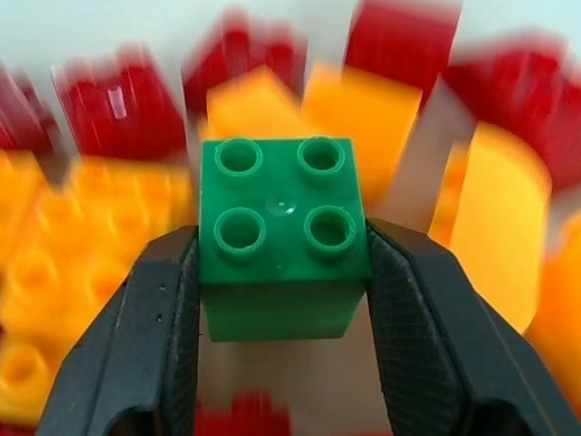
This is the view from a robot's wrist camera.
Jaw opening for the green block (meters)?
~0.029 metres
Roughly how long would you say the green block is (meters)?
~0.043 metres
